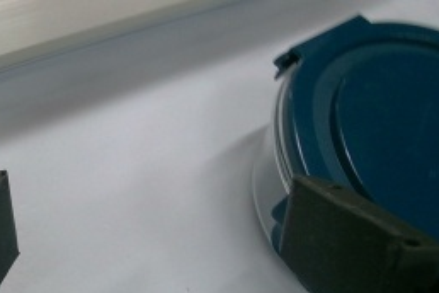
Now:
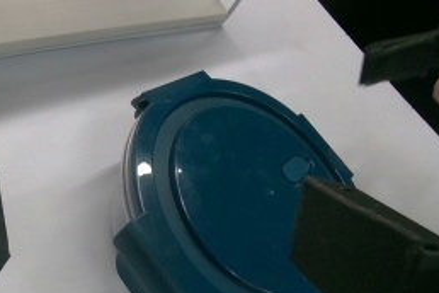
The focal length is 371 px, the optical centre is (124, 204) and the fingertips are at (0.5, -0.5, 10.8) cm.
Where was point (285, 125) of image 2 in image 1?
out of view
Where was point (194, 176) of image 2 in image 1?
[364, 135]
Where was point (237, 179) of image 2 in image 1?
[418, 137]
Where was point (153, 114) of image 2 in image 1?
[307, 70]
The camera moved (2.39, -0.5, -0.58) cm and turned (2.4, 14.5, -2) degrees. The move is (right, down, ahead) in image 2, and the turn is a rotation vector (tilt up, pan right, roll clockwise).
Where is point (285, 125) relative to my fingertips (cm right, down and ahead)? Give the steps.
Same point in image 1: out of view, so can't triangulate
Depth by eye ≈ 21.8 cm
Right of the camera = (x - centre x) × depth / focal length = (285 - 124) × 21.8 / 371 = 9.5 cm
Down from the camera = (y - centre y) × depth / focal length = (125 - 204) × 21.8 / 371 = -4.6 cm
Offset = (right, down, depth) - fingertips = (9.5, -4.6, 21.8) - (0.5, -0.5, 10.8) = (9.0, -4.1, 11.0) cm
Between the fingers? no
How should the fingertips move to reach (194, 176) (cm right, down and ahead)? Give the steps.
Same point in image 1: (364, 135)
Lens distortion: small
Corrected for the turn = (364, 135) rotated by (-2.4, -14.5, 2) degrees = (248, 164)
Disparity in x = 248 - 194 = 54 px
Pixels from centre = 248 - 124 = 124 px
Depth = (focal length × move right - pixels from centre × move ahead) / disparity = (371 × 2.39 - 124 × (-0.58)) / 54 = (886.69 - (-71.92)) / 54 = 958.61 / 54 = 17.8 cm
Right of the camera = (x - centre x) × depth / focal length = (194 - 124) × 17.8 / 371 = 3.4 cm
Down from the camera = (y - centre y) × depth / focal length = (176 - 204) × 17.8 / 371 = -1.3 cm
Offset = (right, down, depth) - fingertips = (3.4, -1.3, 17.8) - (0.5, -0.5, 10.8) = (2.9, -0.8, 7.0) cm
Between the fingers? no
